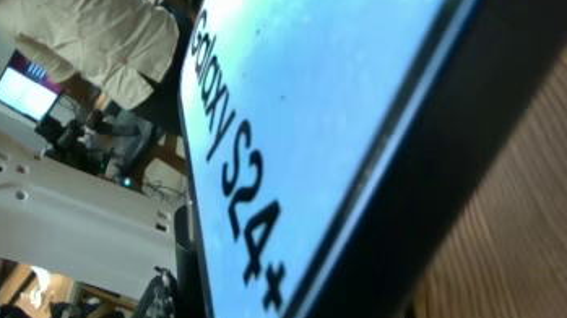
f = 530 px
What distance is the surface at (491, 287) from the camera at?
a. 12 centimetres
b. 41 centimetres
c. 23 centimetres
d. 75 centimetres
b.
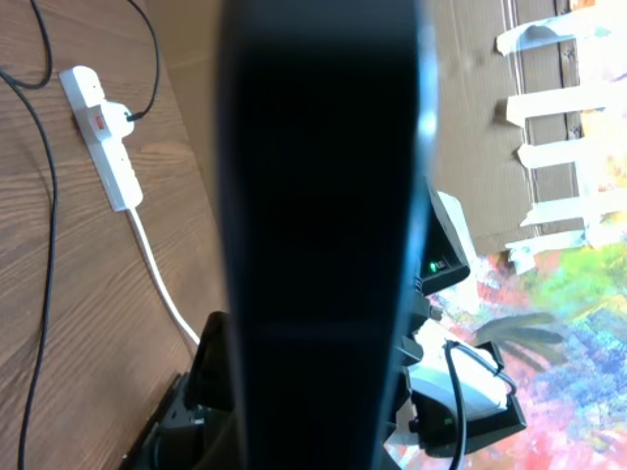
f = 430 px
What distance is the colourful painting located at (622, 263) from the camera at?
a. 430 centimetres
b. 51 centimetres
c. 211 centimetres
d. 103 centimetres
d.
